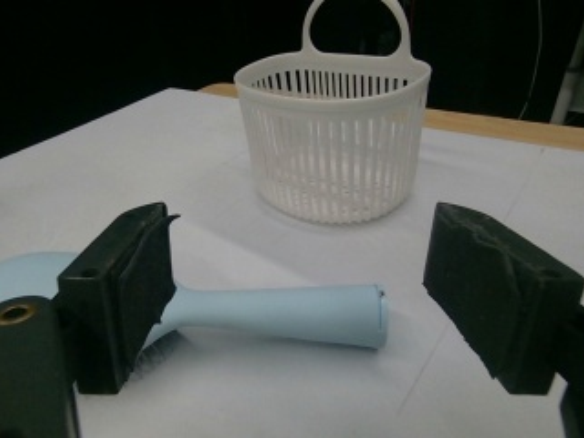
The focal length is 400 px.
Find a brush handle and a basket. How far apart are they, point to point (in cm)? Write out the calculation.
Brush handle: at (336, 314), depth: about 18.3 cm
Basket: at (331, 104), depth: about 22.0 cm
Offset in the image plane: about 10.7 cm
Depth offset = 22.0 - 18.3 = 3.7 cm
Straight-line distance = sqrt(offset in the image plane^2 + depth offset^2) = sqrt(10.7^2 + 3.7^2) = 11.3 cm
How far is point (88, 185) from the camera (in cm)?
38.6
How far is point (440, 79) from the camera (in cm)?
157.9
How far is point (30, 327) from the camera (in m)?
0.061
